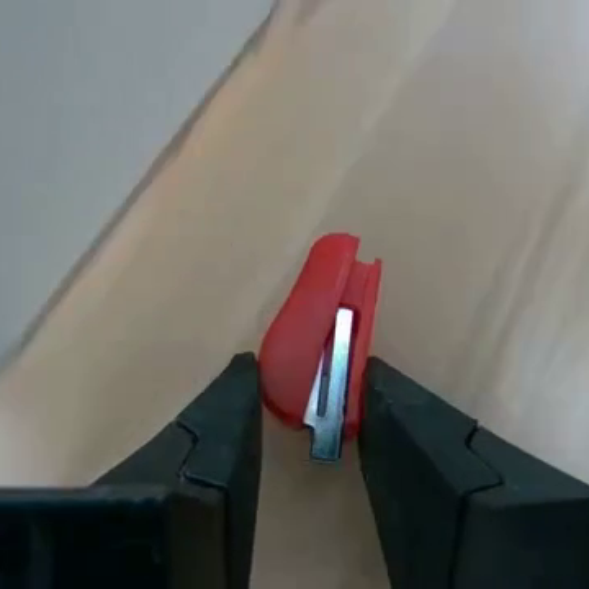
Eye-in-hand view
In the real world, how wide is the red stapler in cm?

2.1 centimetres

Estimate depth: the red stapler.
a) 5.4 centimetres
b) 2.9 centimetres
c) 10.0 centimetres

c

